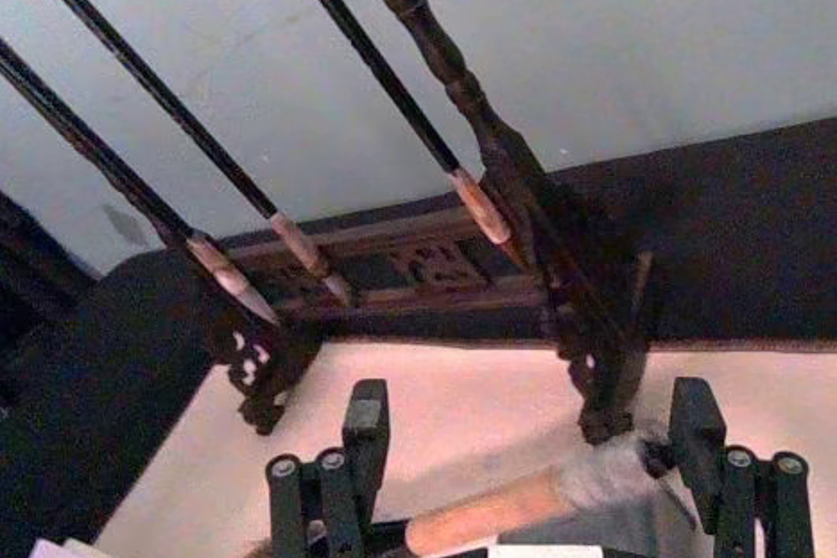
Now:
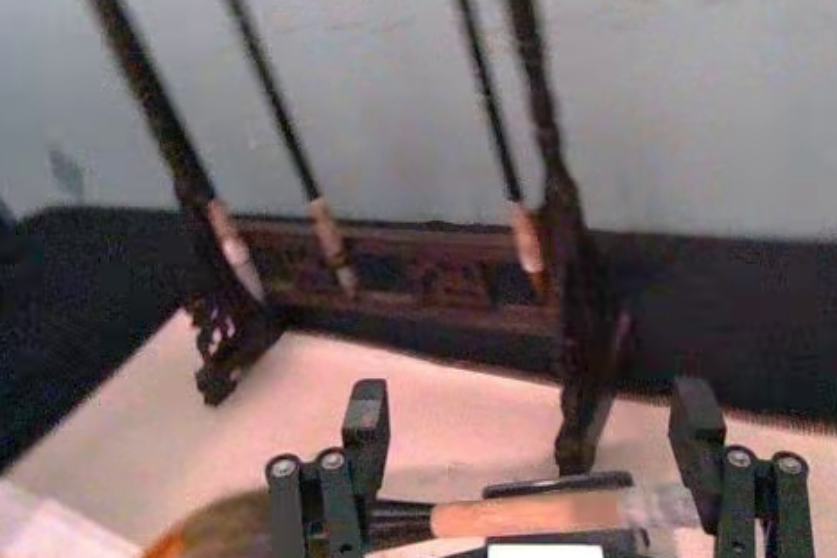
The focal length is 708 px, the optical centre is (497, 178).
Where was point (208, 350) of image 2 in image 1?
[244, 383]
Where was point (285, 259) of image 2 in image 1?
[285, 277]
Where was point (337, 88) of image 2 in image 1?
[315, 81]
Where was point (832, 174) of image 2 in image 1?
out of view
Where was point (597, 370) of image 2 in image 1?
[616, 328]
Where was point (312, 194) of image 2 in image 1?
[270, 210]
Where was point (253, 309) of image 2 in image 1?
[275, 332]
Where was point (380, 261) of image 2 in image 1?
[366, 260]
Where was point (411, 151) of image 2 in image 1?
[407, 125]
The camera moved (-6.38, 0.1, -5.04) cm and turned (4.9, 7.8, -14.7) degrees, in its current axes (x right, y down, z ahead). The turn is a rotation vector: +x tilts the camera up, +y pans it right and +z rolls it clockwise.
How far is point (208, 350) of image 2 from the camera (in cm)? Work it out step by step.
Same point in image 1: (244, 383)
Lens distortion: small
Without the rotation = (244, 383) rotated by (-4.9, -7.8, 14.7) degrees = (64, 374)
Shift in x = 64 - 208 = -144 px
Pixels from centre = 64 - 497 = -433 px
Depth = (focal length * move right - pixels from centre * move ahead) / shift = (708 * (-6.38) - (-433) * (-5.04)) / (-144) = (-4517.04 - 2182.32) / (-144) = -6699.36 / (-144) = 46.5 cm
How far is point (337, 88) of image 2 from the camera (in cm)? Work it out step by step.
Same point in image 1: (315, 81)
Lens distortion: small
Without the rotation = (315, 81) rotated by (-4.9, -7.8, 14.7) degrees = (236, 82)
Shift in x = 236 - 337 = -101 px
Pixels from centre = 236 - 497 = -261 px
Depth = (focal length * move right - pixels from centre * move ahead) / shift = (708 * (-6.38) - (-261) * (-5.04)) / (-101) = (-4517.04 - 1315.44) / (-101) = -5832.48 / (-101) = 57.7 cm
